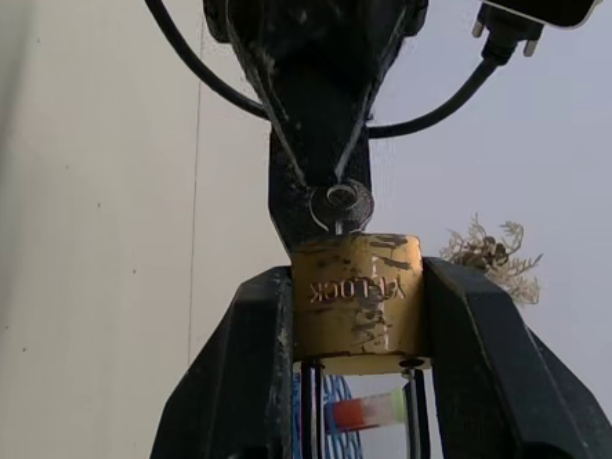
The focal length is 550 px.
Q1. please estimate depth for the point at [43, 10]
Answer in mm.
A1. Estimated at 297 millimetres.

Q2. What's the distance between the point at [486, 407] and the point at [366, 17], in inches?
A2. The distance is about 2.5 inches.

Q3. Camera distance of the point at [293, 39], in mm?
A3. About 93 millimetres from the camera.

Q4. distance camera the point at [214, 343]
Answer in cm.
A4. I'd estimate 7.4 centimetres.

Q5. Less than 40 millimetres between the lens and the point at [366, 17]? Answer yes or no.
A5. No

